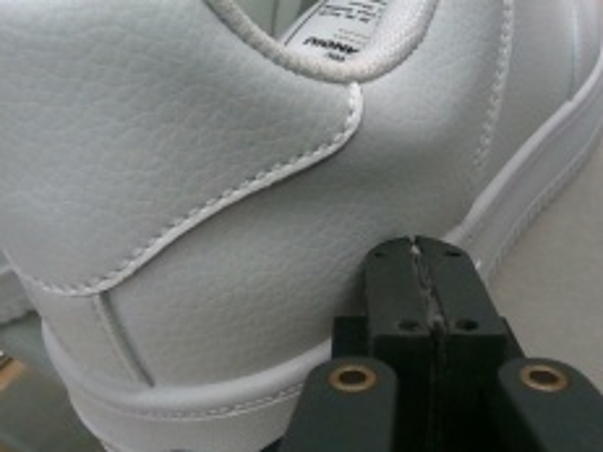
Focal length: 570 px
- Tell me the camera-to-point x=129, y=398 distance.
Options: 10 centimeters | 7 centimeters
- 10 centimeters
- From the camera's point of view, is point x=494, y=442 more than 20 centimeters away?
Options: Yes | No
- No
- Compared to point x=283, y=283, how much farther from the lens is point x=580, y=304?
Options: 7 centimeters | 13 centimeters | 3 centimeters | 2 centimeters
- 7 centimeters
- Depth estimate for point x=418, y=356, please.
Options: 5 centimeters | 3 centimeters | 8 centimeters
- 8 centimeters
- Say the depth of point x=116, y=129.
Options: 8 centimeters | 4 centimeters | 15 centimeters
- 8 centimeters
